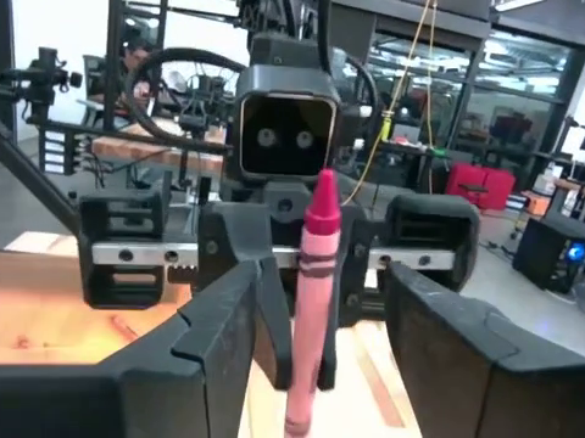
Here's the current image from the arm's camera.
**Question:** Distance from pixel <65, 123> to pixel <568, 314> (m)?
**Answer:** 3.39 meters

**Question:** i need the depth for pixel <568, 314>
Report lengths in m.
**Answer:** 2.89 meters

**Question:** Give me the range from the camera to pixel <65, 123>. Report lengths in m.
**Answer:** 1.57 meters

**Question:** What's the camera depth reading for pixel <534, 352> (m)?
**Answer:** 0.06 meters

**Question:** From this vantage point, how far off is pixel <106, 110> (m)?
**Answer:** 1.62 meters

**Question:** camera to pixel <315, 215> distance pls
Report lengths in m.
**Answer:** 0.09 meters

